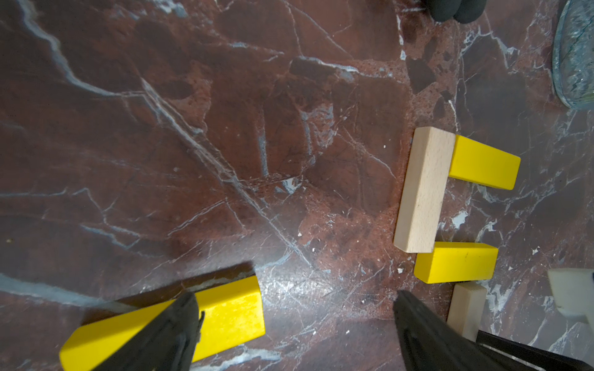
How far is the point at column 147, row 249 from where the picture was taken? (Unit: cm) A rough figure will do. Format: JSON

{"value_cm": 11}

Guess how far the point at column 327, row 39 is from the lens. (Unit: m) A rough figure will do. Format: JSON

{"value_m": 0.13}

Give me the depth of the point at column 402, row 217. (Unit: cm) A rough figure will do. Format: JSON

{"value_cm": 16}

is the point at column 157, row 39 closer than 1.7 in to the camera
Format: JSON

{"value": false}

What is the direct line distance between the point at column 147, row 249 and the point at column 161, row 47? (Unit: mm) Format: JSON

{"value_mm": 97}

